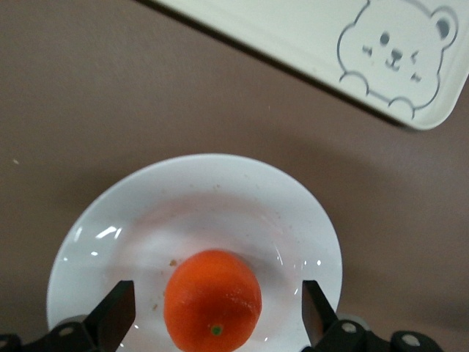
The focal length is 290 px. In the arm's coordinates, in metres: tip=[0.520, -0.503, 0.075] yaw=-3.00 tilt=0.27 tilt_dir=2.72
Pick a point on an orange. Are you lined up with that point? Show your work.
Orange: at (212, 301)
Spot straight below the gripper: (204, 235)
Gap right in the image ≈ -0.002 m
Gap up in the image ≈ -0.023 m
Image right, in the arm's axes = (cos(yaw), sin(yaw)) = (cos(-3.00), sin(-3.00)) = (-0.990, -0.141)
Image up, in the arm's axes = (-sin(yaw), cos(yaw)) = (0.141, -0.990)
Move = gap right × image right + gap up × image up = -0.002 × (-0.990, -0.141) + (-0.023) × (0.141, -0.990) = (-0.001, 0.023) m
Target = tip + move = (0.520, -0.503) + (-0.001, 0.023) = (0.519, -0.480) m
Length of the move = √((-0.001)² + 0.023²) = 0.023 m
Lined up (within 0.02 m)? 0.023 ≥ 0.02, so no
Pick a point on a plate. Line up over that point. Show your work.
Plate: at (220, 191)
Spot straight below the gripper: (204, 235)
Gap right in the image ≈ 0.012 m
Gap up in the image ≈ 0.041 m
Image right, in the arm's axes = (cos(yaw), sin(yaw)) = (cos(-3.00), sin(-3.00)) = (-0.990, -0.141)
Image up, in the arm's axes = (-sin(yaw), cos(yaw)) = (0.141, -0.990)
Move = gap right × image right + gap up × image up = 0.012 × (-0.990, -0.141) + 0.041 × (0.141, -0.990) = (-0.006, -0.042) m
Target = tip + move = (0.520, -0.503) + (-0.006, -0.042) = (0.514, -0.545) m
Length of the move = √((-0.006)² + (-0.042)²) = 0.042 m
Already lined up (within 0.02 m)? 0.042 ≥ 0.02, so no
